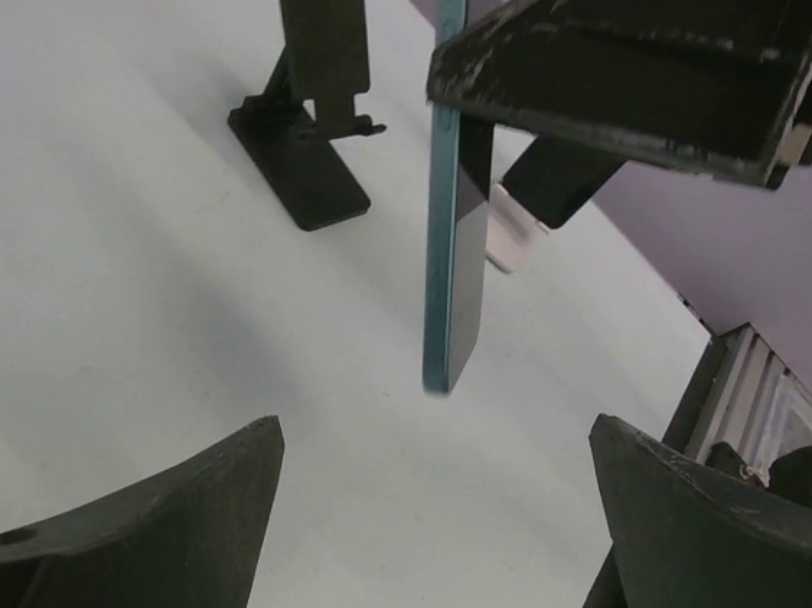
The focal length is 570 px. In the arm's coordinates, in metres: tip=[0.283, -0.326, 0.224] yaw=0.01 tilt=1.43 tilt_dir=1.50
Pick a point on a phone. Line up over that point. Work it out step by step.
Phone: pixel (460, 137)
Going straight down, the gripper lands at: (251, 553)
Gap right in the image ≈ -0.011 m (as if seen from straight overhead; perspective puts the point's pixel right of the landing spot)
Gap up in the image ≈ 0.066 m
Image right, in the arm's axes = (cos(yaw), sin(yaw)) = (cos(0.01), sin(0.01)) = (1.000, 0.010)
Image up, in the arm's axes = (-sin(yaw), cos(yaw)) = (-0.010, 1.000)
Move = gap right × image right + gap up × image up = -0.011 × (1.000, 0.010) + 0.066 × (-0.010, 1.000) = (-0.012, 0.066) m
Goal = tip + move = (0.283, -0.326) + (-0.012, 0.066) = (0.271, -0.260) m
Distance to move = √((-0.012)² + 0.066²) = 0.067 m
Lined up to begin with (within 0.02 m)? 0.067 ≥ 0.02, so no
